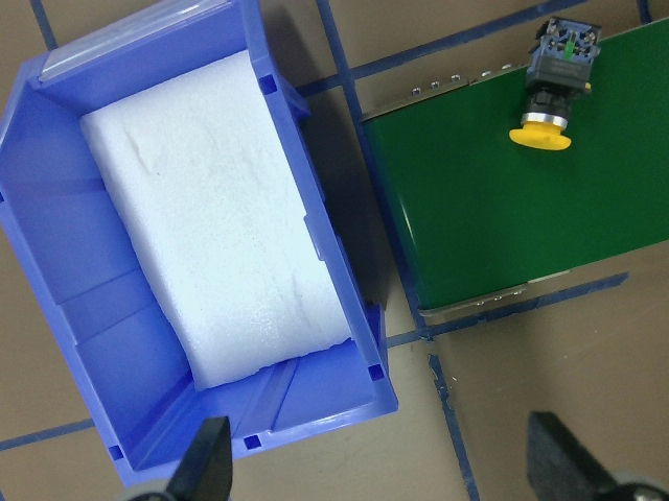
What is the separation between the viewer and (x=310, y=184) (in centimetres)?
29.4

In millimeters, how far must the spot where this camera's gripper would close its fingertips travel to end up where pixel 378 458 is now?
344

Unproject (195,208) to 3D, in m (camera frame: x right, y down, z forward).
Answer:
(-0.119, -0.037, 0.409)

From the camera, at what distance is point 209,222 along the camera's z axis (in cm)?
41.0

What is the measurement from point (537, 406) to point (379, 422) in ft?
0.484

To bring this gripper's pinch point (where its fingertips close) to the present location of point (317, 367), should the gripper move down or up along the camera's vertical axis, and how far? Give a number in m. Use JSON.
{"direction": "down", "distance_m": 0.038}

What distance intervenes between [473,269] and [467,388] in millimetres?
150

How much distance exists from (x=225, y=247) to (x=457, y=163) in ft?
0.661

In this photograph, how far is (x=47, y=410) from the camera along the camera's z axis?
48.8cm

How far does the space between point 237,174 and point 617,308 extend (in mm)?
351

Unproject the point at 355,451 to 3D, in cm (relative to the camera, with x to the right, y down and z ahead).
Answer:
(1.8, 19.4, 47.2)

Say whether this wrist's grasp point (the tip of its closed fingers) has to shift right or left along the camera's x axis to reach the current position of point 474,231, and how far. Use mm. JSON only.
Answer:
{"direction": "right", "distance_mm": 87}

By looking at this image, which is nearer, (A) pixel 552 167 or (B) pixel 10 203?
(B) pixel 10 203

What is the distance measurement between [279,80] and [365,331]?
0.533 ft

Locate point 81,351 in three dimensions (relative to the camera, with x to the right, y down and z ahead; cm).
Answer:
(-17.3, 6.7, 32.6)

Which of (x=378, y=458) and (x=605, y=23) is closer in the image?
(x=605, y=23)

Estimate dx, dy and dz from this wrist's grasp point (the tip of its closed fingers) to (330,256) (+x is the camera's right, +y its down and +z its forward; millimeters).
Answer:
(-16, -55, 139)

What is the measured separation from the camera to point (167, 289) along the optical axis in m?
0.421

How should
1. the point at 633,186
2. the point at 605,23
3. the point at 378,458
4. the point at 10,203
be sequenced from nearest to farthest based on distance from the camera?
the point at 10,203 → the point at 633,186 → the point at 605,23 → the point at 378,458

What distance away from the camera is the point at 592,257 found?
1.150 ft

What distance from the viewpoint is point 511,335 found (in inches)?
17.35

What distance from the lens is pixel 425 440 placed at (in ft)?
1.524

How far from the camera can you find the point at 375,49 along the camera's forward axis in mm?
406

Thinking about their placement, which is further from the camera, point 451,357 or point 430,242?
point 451,357

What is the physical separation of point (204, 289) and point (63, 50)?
0.711 feet

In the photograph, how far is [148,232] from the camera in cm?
41.5

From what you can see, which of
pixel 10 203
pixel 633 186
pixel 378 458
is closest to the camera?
pixel 10 203
